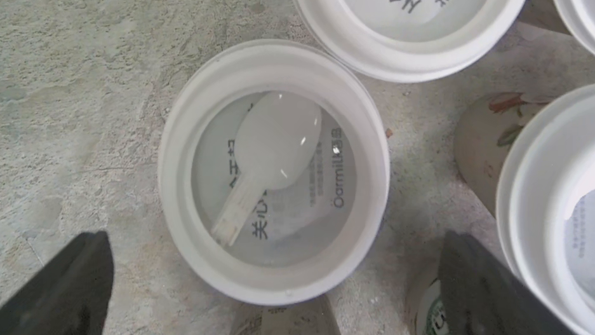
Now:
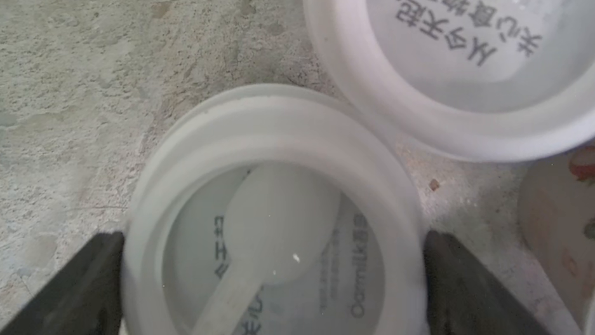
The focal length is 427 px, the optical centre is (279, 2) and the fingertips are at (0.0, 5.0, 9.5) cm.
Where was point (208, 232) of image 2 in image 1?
[223, 153]
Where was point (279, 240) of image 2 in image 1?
[279, 151]
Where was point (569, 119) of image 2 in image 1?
[469, 40]
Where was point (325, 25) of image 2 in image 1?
out of view
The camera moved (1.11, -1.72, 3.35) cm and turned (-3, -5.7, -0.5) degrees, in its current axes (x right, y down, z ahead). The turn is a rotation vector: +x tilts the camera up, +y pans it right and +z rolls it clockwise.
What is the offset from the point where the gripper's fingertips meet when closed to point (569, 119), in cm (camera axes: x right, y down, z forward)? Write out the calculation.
Same point in image 1: (469, 40)
Lens distortion: small
Corrected for the turn = (469, 40) rotated by (3, 5.7, 0.5) degrees = (521, 21)
Shift in y = 21 - 119 = -98 px
Pixels from centre = 21 - 2 = 19 px
Depth = (focal length · move down - pixels from centre · move ahead) / shift = (427 · (-1.72) - 19 · 3.35) / (-98) = (-734.44 - 63.65) / (-98) = -798.09 / (-98) = 8.1 cm
Right of the camera = (x - centre x) · depth / focal length = (569 - 279) · 8.1 / 427 = 5.5 cm
Down from the camera = (y - centre y) · depth / focal length = (119 - 2) · 8.1 / 427 = 2.2 cm
Offset = (right, down, depth) - fingertips = (5.5, 2.2, 8.1) - (0.0, 5.0, 9.5) = (5.5, -2.8, -1.4) cm
Would the fingertips close on that exact spot? no
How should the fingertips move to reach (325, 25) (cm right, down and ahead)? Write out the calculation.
Same point in image 1: out of view, so can't triangulate
Depth by eye ≈ 9.1 cm
Right of the camera = (x - centre x) · depth / focal length = (325 - 279) · 9.1 / 427 = 1.0 cm
Down from the camera = (y - centre y) · depth / focal length = (25 - 2) · 9.1 / 427 = 0.5 cm
Offset = (right, down, depth) - fingertips = (1.0, 0.5, 9.1) - (0.0, 5.0, 9.5) = (1.0, -4.5, -0.4) cm
Would the fingertips close on that exact spot? no
